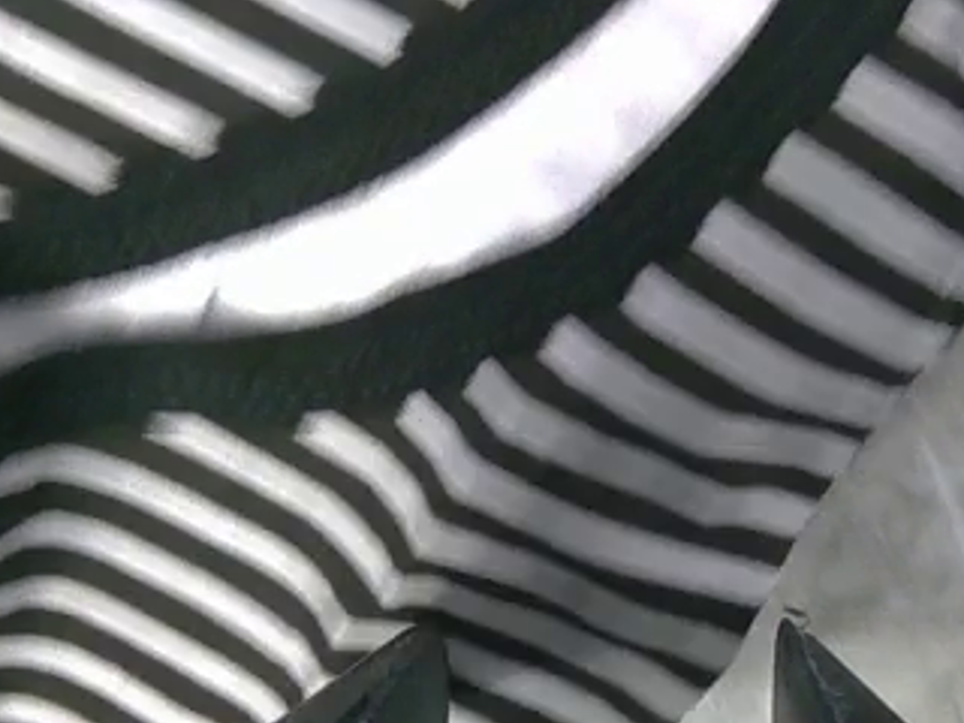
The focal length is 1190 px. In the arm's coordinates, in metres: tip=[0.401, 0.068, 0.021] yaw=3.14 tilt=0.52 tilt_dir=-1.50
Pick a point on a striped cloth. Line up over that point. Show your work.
Striped cloth: at (667, 224)
Going straight down, the gripper lands at: (608, 637)
Offset right in the picture ≈ 0.008 m
Offset up in the picture ≈ 0.053 m
Picture right, in the arm's axes = (cos(yaw), sin(yaw)) = (cos(3.14), sin(3.14)) = (-1.000, 0.002)
Picture up, in the arm's axes = (-sin(yaw), cos(yaw)) = (-0.002, -1.000)
Move = offset right × picture right + offset up × picture up = 0.008 × (-1.000, 0.002) + 0.053 × (-0.002, -1.000) = (-0.008, -0.053) m
New position = tip + move = (0.401, 0.068) + (-0.008, -0.053) = (0.393, 0.015) m
Length of the move = √((-0.008)² + (-0.053)²) = 0.054 m
Lined up to begin with (within 0.02 m)? 0.054 ≥ 0.02, so no
